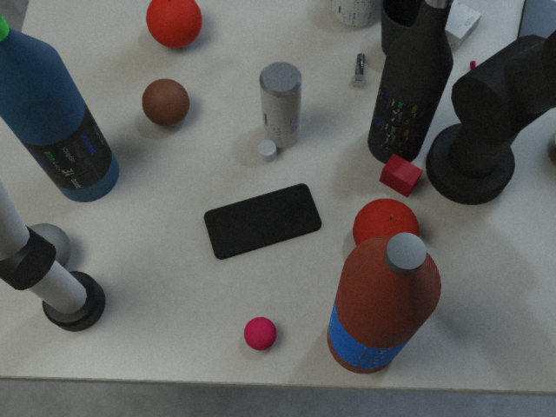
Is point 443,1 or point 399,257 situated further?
point 443,1

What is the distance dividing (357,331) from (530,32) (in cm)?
61.4

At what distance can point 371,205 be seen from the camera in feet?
2.449

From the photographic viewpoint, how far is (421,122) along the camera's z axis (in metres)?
0.745

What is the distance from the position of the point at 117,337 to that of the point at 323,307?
10.24 inches

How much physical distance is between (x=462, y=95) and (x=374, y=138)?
16.8 cm

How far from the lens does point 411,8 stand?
2.946ft

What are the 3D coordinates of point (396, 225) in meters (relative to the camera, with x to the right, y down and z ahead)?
(0.142, 0.020, 0.724)

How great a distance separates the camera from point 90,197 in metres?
0.818

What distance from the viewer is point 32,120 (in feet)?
2.102

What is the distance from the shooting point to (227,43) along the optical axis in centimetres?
93.6

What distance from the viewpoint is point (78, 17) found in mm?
962

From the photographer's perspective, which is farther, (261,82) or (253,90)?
(253,90)

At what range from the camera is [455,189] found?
789mm

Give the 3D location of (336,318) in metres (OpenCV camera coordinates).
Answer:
(0.059, 0.111, 0.607)

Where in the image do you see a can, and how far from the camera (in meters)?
[281,102], 0.750 meters

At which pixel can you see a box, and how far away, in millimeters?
(460, 24), 903 millimeters

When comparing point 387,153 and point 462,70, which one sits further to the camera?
point 462,70

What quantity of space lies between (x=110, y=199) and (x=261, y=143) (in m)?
0.222
